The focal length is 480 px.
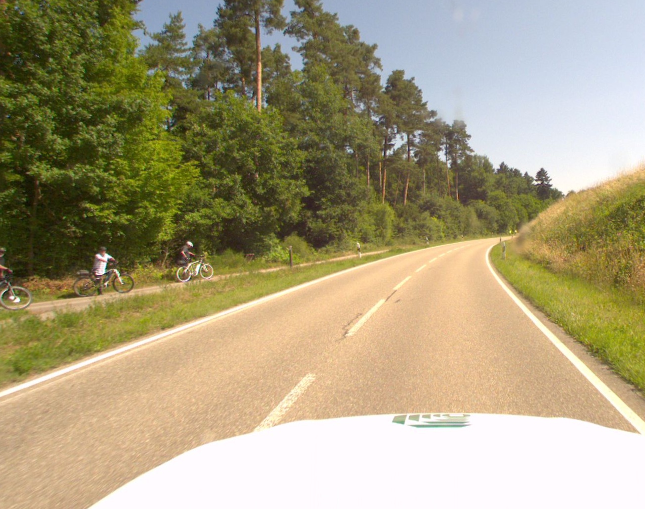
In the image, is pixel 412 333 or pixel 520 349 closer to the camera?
pixel 520 349

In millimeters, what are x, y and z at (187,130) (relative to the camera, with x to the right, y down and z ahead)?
(-7138, -6839, 28621)

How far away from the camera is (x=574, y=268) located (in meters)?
13.6

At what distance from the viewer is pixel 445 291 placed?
39.1 feet

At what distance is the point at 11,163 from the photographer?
1744cm

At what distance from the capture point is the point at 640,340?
543cm

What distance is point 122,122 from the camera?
1972 centimetres

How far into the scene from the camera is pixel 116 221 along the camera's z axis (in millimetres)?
20906

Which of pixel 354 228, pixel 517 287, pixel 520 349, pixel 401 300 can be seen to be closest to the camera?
pixel 520 349

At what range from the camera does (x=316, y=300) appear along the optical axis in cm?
1112

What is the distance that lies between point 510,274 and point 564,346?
380 inches

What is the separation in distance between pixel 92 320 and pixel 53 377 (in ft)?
17.0

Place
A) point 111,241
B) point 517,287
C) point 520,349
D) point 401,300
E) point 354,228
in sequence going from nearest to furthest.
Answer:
point 520,349 → point 401,300 → point 517,287 → point 111,241 → point 354,228

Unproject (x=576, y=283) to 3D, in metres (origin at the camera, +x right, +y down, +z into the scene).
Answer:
(6.65, 0.78, 11.59)

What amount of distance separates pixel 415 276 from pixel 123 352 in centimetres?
1114

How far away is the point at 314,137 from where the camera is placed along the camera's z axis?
41010mm

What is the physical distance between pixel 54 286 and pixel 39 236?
1867 millimetres

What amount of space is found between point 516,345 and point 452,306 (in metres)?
3.39

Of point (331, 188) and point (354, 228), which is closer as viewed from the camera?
point (331, 188)

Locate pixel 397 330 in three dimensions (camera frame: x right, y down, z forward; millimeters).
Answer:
(1217, 1181, 7524)

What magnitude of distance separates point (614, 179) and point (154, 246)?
22857mm

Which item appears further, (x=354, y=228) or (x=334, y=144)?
(x=354, y=228)

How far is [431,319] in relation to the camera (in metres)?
8.21
